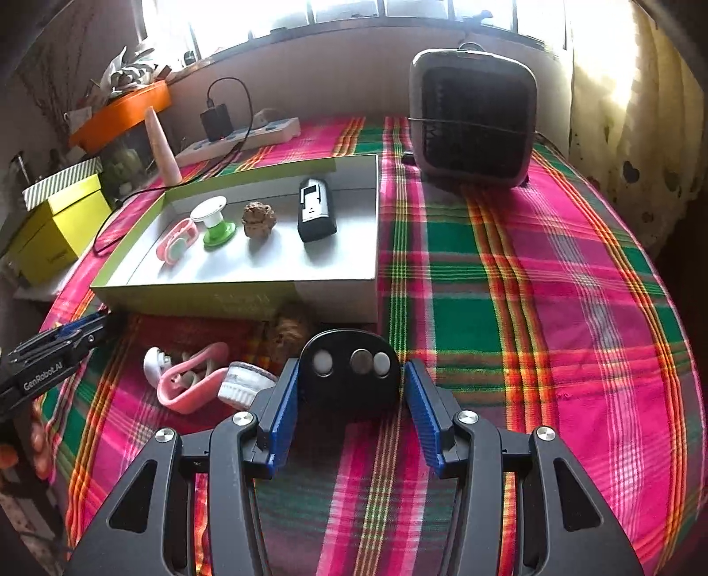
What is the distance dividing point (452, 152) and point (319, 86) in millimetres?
404

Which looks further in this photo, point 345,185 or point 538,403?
point 345,185

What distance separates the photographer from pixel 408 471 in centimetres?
9.8

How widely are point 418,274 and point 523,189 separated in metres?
0.180

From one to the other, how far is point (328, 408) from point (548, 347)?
0.123 m

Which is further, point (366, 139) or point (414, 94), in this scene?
point (366, 139)

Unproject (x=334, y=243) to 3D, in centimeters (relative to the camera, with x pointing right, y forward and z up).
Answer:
(-1.2, 19.2, 3.8)

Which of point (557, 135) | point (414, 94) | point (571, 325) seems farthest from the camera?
point (557, 135)

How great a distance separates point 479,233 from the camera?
0.187 metres

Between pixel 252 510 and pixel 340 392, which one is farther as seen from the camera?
pixel 340 392

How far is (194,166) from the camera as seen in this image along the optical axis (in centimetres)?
40.1

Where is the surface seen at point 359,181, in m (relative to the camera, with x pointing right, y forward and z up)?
(0.007, 0.223, 0.100)

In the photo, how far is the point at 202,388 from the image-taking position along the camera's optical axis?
4.54 inches

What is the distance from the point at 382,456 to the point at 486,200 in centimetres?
21.8

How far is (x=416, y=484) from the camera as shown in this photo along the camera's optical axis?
9.4 centimetres

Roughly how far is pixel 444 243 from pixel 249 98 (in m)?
0.554

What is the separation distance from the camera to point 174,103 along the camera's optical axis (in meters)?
0.429

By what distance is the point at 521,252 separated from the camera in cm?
17.0

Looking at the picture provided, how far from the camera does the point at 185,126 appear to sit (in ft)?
1.571

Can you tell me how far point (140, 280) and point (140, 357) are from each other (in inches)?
3.61

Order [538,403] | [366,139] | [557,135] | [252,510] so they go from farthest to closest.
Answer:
[557,135] → [366,139] → [538,403] → [252,510]

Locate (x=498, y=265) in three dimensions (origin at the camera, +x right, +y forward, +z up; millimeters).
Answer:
(99, 164, 22)

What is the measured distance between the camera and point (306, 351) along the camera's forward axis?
0.113m
